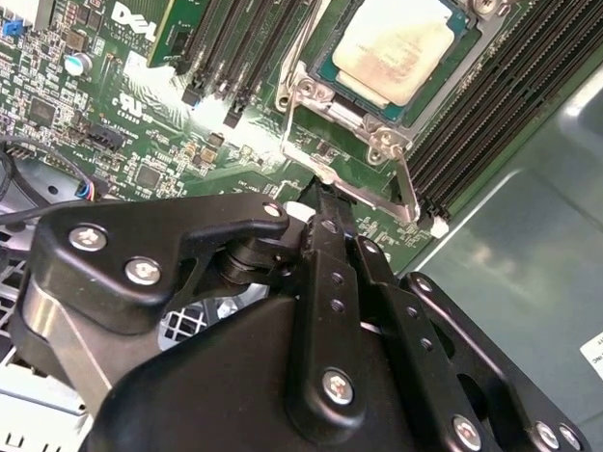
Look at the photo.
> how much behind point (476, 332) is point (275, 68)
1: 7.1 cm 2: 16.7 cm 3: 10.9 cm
1
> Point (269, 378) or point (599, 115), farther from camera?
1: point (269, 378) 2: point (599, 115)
2
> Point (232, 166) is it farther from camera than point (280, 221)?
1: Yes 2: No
1
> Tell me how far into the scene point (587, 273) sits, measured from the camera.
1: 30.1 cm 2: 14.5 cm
2
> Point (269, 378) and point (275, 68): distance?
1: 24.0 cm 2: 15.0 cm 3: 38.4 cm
2
